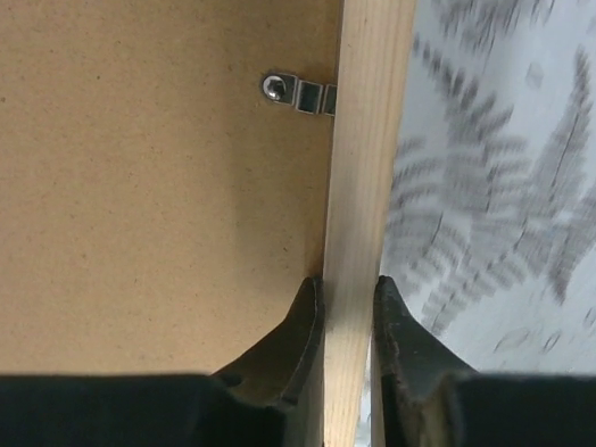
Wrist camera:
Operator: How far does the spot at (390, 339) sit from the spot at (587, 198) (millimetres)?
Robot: About 83 millimeters.
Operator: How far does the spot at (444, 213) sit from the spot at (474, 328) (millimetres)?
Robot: About 46 millimeters.
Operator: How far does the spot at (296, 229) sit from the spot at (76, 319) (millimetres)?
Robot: About 87 millimeters.
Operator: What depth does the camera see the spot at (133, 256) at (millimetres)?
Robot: About 165 millimeters.
